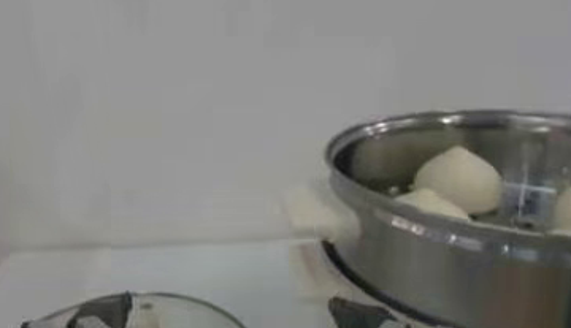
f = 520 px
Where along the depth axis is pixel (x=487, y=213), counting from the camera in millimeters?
488 millimetres from the camera.
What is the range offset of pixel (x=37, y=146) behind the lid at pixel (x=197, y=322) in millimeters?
Estimated 110 millimetres.
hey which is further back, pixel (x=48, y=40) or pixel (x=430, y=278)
I think pixel (x=48, y=40).
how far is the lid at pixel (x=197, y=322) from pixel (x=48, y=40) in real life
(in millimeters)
approx 389 millimetres
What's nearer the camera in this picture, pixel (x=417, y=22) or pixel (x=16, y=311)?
Going with pixel (x=16, y=311).
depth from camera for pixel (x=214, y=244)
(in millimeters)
I'd estimate 727 millimetres.
